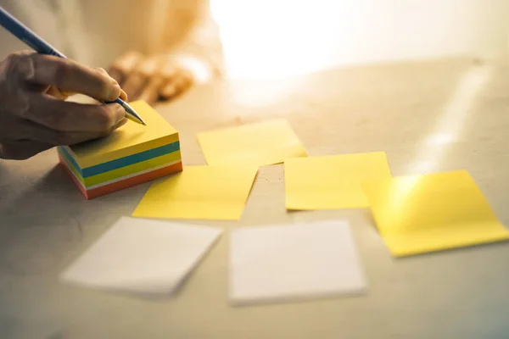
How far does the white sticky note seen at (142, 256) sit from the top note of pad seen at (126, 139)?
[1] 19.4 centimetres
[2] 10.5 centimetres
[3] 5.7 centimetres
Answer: [2] 10.5 centimetres
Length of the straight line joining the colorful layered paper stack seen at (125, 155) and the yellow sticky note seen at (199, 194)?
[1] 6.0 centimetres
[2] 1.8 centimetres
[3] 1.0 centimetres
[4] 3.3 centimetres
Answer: [1] 6.0 centimetres
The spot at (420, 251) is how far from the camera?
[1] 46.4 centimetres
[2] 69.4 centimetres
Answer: [1] 46.4 centimetres
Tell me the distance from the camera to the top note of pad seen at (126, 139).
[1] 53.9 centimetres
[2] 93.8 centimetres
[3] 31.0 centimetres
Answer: [1] 53.9 centimetres
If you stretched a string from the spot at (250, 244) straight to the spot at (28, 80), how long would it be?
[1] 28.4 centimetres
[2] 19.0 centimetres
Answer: [2] 19.0 centimetres
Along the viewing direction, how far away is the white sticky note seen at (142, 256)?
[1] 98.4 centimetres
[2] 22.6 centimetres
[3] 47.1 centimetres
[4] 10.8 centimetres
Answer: [3] 47.1 centimetres
